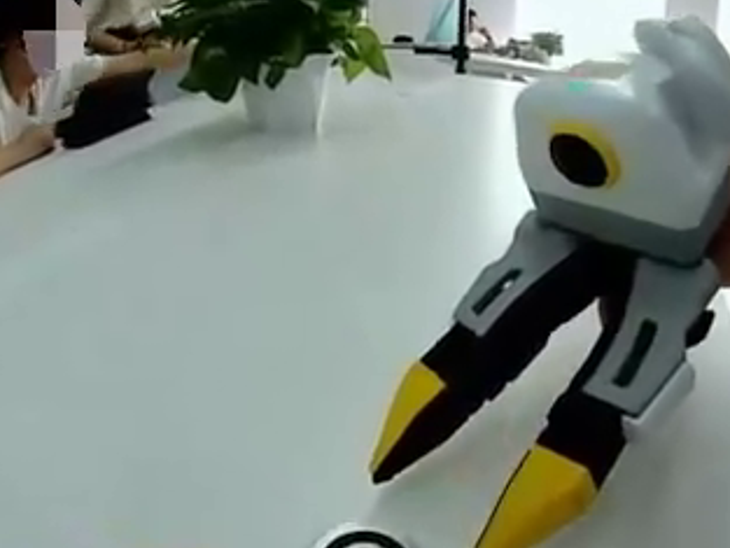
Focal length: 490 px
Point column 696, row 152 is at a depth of 13.2 centimetres.
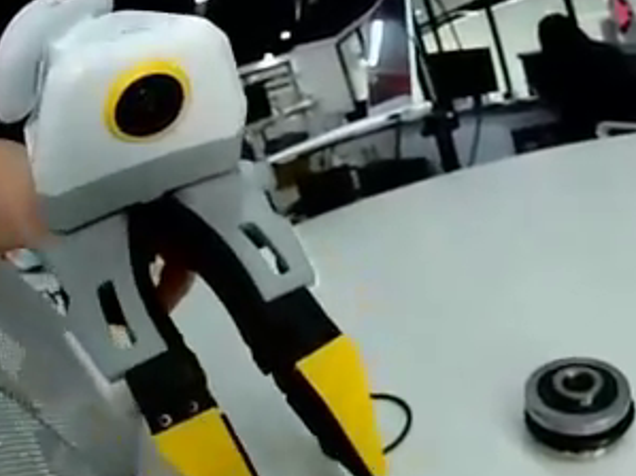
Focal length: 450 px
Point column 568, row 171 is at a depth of 55.0 centimetres.
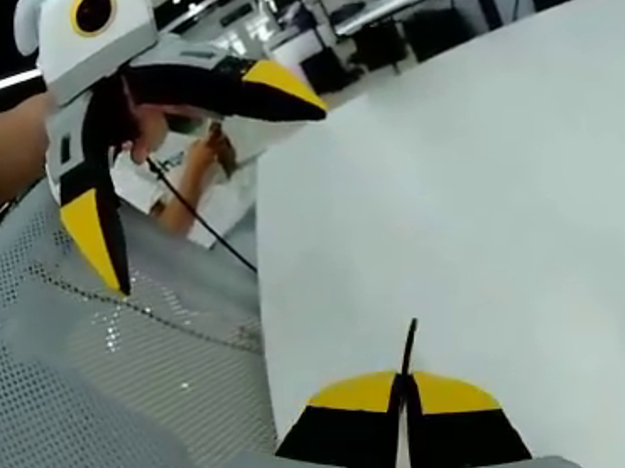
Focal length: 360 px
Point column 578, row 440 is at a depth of 8.9 centimetres.
